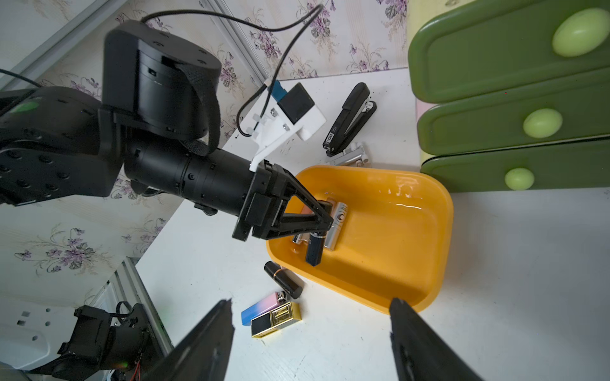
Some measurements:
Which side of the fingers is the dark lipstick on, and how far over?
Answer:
0.3 in right
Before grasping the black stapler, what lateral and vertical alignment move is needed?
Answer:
3.3 in right, 0.5 in up
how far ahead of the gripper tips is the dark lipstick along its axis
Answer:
about 5.6 in
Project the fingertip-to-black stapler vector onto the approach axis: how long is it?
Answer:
about 15.2 in
